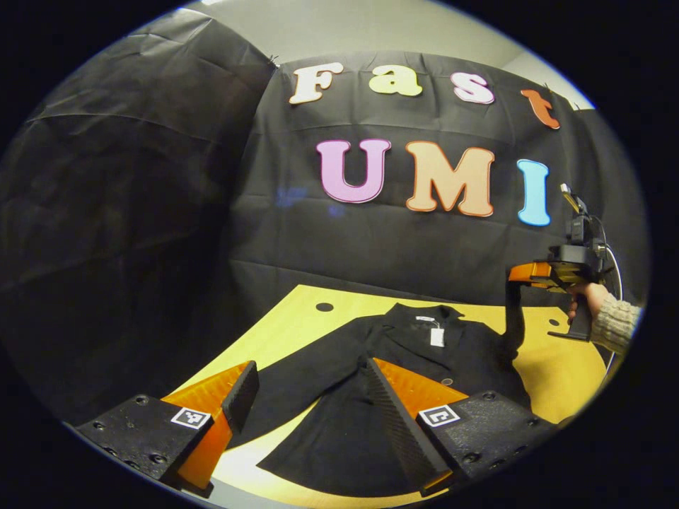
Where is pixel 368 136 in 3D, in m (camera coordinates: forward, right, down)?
(0.751, 0.127, -0.513)

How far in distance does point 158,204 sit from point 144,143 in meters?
0.20

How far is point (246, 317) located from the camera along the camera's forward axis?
99.7 cm

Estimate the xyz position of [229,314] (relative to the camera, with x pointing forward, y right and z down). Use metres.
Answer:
(0.922, -0.508, 0.321)

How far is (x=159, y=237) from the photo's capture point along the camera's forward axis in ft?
1.51

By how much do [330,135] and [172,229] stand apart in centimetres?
70.9

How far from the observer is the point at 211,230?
2.387 ft

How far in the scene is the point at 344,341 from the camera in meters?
0.42

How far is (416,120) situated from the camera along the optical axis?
0.69 meters

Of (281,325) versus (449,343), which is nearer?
(449,343)

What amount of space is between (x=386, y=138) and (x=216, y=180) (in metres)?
0.67

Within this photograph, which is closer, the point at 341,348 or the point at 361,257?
the point at 341,348

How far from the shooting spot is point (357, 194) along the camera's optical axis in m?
0.81

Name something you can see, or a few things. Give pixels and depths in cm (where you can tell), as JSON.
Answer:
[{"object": "black garment", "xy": [356, 396], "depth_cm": 27.6}, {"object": "yellow wooden table", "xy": [556, 367]}, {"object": "small white tag", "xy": [437, 336], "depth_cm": 42.5}]

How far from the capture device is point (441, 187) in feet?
2.37

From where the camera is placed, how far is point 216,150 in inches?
25.10

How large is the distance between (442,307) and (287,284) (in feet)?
2.06

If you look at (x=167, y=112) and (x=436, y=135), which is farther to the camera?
(x=436, y=135)
